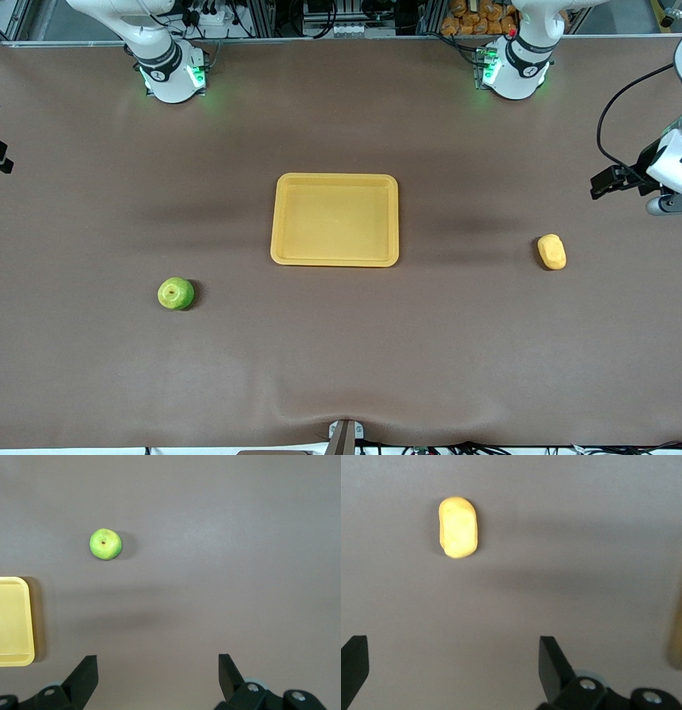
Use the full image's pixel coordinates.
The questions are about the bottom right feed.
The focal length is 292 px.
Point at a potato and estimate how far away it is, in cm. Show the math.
Location: (458, 527)
Endpoints: (457, 496), (459, 557)
Span in the image = √((459 - 457)² + (557 - 496)²) = 61 px
Real span ≈ 8.6 cm
Depth = focal length × real span / span in the image = 292 × 8.6 / 61 = 41.2 cm
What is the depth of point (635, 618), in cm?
47.3
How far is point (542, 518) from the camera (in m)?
0.45
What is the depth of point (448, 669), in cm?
50.0
